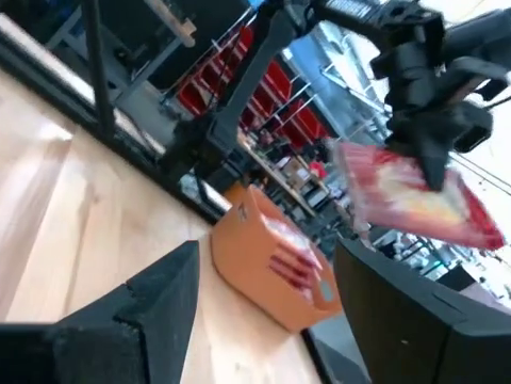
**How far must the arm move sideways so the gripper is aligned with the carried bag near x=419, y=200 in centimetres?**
right: 16.1 centimeters

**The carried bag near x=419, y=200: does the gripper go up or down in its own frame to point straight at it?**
down

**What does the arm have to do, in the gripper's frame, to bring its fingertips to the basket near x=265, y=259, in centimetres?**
right: 4.0 centimeters, down: 22.7 centimeters and forward: 36.8 centimeters

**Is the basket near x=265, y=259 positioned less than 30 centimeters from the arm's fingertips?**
no

